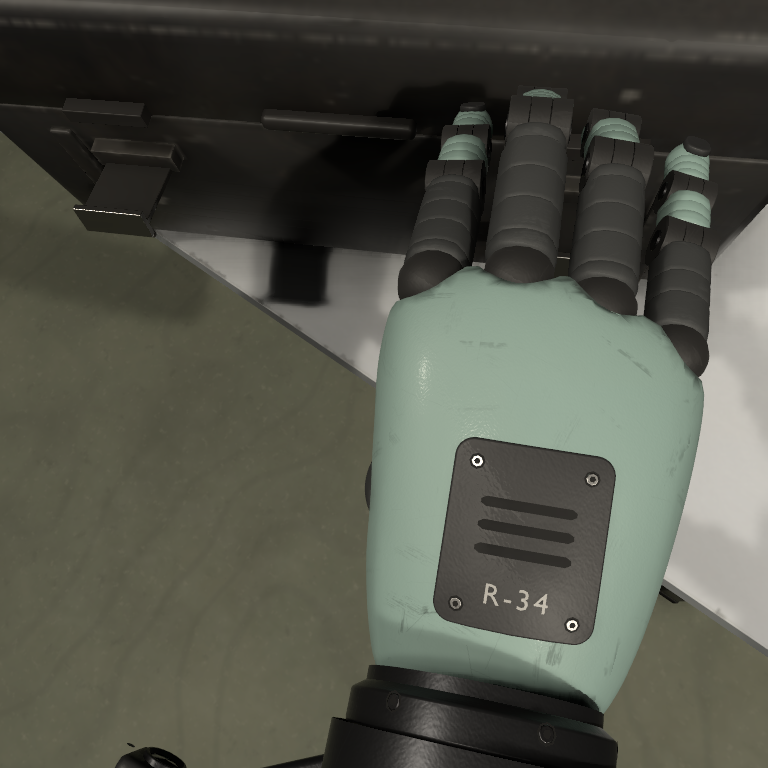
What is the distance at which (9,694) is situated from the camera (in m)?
1.09

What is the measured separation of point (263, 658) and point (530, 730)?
3.393 feet

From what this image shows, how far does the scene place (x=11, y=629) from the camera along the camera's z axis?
112.6cm

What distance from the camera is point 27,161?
4.706ft

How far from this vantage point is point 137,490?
117.8cm

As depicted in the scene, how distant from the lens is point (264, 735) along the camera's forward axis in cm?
103.3

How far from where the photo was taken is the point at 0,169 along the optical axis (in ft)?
4.71

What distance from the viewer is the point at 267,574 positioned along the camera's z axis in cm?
110.8

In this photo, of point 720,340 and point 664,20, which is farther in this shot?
point 720,340

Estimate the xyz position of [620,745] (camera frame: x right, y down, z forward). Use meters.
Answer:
(0.343, 0.524, 0.976)

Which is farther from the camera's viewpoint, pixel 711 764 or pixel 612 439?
pixel 711 764

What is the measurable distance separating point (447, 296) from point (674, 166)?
89 mm

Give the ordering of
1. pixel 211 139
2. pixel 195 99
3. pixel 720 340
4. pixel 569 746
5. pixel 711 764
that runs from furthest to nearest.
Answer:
1. pixel 711 764
2. pixel 720 340
3. pixel 211 139
4. pixel 195 99
5. pixel 569 746

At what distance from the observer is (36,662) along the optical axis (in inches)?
43.49

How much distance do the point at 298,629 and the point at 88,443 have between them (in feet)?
1.67

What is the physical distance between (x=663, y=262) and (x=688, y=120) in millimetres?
127

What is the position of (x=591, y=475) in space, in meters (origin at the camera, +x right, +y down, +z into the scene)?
(0.044, 0.019, 0.141)

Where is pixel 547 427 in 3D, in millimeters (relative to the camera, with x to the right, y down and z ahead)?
(35, 9, 144)

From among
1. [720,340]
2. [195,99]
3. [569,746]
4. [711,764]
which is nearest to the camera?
[569,746]

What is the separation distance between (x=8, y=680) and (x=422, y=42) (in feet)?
4.00

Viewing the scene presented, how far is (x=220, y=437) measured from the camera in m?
1.19

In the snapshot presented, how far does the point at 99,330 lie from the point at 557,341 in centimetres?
128.3
